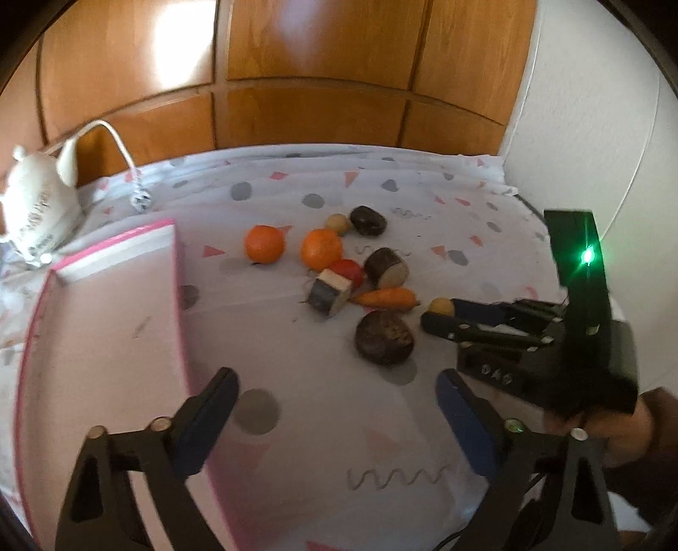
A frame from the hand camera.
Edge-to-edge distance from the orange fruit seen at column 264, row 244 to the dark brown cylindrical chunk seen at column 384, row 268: 0.075 metres
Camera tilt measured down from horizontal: 43 deg
